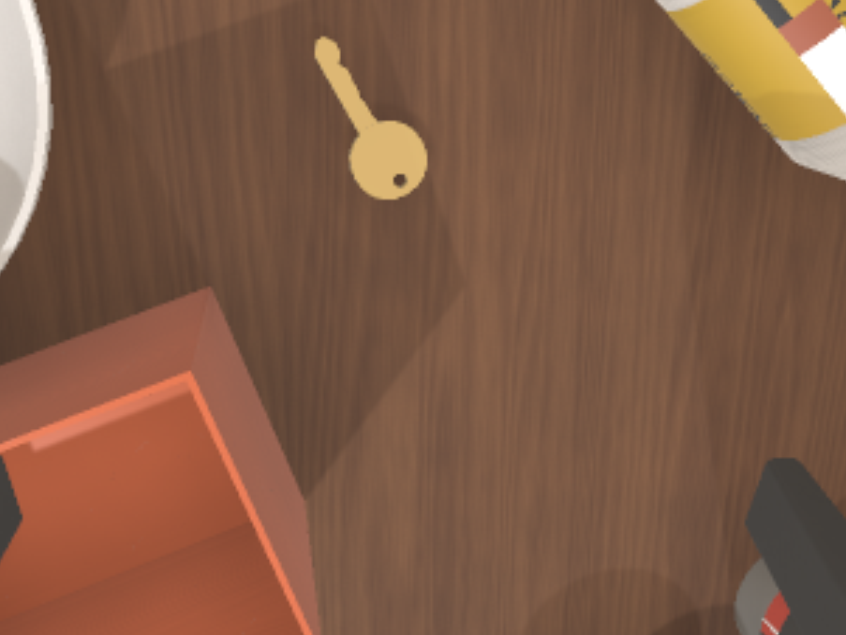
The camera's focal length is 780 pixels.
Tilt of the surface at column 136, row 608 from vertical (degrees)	0
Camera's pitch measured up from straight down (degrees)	20
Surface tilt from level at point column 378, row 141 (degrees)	1
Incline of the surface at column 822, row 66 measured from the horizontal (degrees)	36
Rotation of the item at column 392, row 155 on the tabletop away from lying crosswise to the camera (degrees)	52
